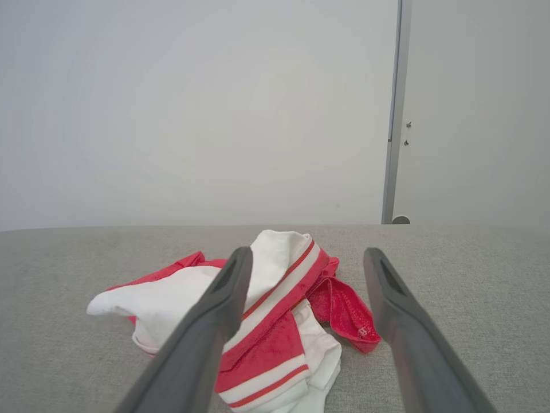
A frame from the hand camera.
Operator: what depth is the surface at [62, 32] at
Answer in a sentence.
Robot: The camera's distance to the surface at [62, 32] comes out to 21.7 inches.
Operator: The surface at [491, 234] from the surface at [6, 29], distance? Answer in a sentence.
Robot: The surface at [6, 29] lies at a distance from the surface at [491, 234] of about 36.5 inches.
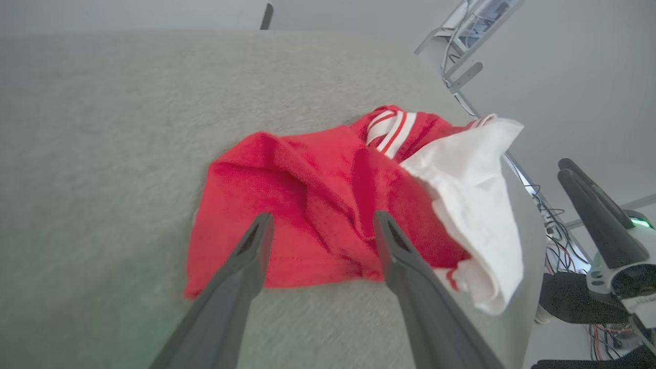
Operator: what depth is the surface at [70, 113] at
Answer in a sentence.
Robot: The camera's distance to the surface at [70, 113] comes out to 6.1 inches.
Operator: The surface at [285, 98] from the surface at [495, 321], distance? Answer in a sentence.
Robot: The surface at [495, 321] lies at a distance from the surface at [285, 98] of about 12.7 inches.
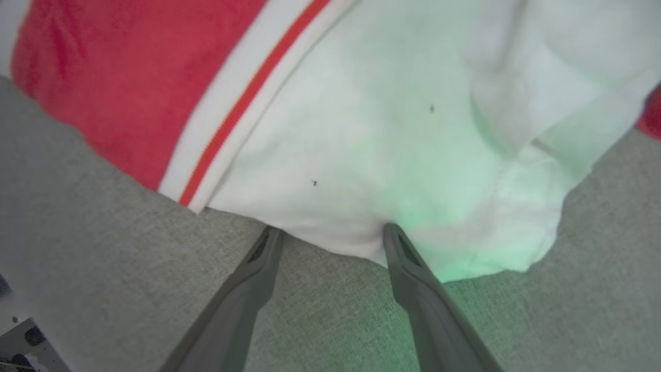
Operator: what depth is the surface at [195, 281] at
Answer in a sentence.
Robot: The camera's distance to the surface at [195, 281] comes out to 3.9 inches.
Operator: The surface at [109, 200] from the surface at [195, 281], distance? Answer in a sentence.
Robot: The surface at [195, 281] lies at a distance from the surface at [109, 200] of about 1.7 inches.
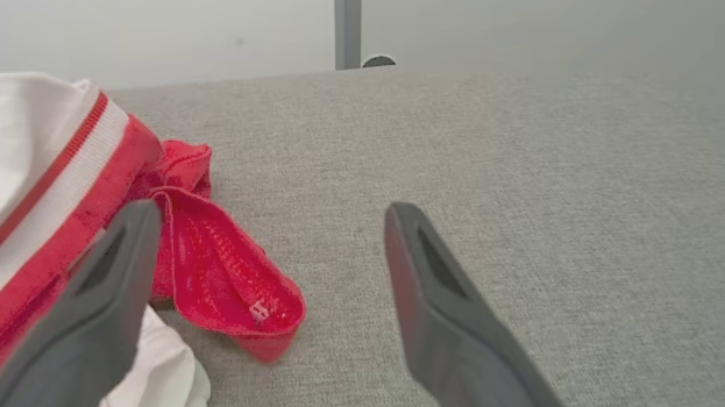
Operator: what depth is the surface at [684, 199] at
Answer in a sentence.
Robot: The camera's distance to the surface at [684, 199] comes out to 11.5 inches.
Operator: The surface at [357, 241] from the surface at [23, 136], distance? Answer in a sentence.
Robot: The surface at [23, 136] lies at a distance from the surface at [357, 241] of about 6.0 inches.
